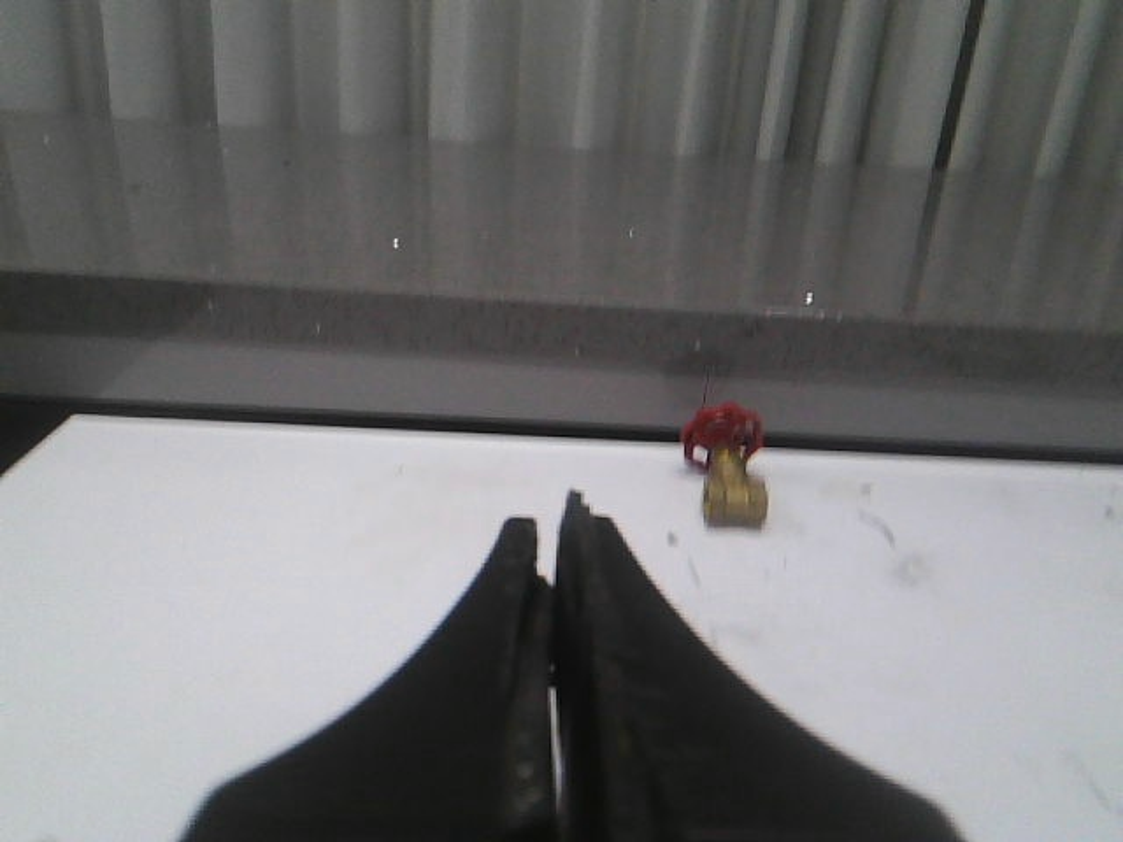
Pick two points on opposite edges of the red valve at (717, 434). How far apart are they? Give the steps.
Real size ≈ 5.1 cm
Endpoints: (681, 440), (762, 427)
Size in pixels = √((762 - 681)² + (440 - 427)²) = 82 px
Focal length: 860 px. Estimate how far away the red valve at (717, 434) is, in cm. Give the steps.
Distance from the camera = focal length × real size / size in pixels = 860 × 5.1 / 82 = 53.5 cm
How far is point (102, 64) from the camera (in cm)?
109.7
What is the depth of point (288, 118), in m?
1.13
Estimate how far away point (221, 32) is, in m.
1.05
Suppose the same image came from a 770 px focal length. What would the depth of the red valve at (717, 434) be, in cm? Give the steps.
Distance from the camera = focal length × real size / size in pixels = 770 × 5.1 / 82 = 47.9 cm
